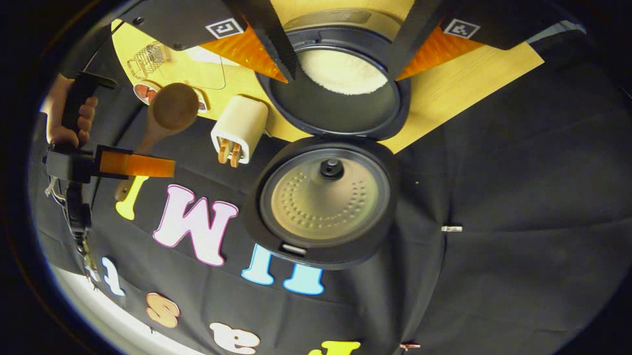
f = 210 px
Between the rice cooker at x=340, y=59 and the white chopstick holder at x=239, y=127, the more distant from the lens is the white chopstick holder.
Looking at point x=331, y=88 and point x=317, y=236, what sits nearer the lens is point x=317, y=236.
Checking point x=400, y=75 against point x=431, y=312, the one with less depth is point x=400, y=75.
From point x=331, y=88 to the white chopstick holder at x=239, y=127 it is 29.5 centimeters.
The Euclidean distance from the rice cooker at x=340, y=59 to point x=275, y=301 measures 94.9 centimeters.
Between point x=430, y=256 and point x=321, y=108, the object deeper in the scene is point x=430, y=256.
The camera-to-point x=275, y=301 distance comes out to 72.3 centimeters.
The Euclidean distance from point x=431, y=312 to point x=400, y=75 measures 105.9 centimeters.
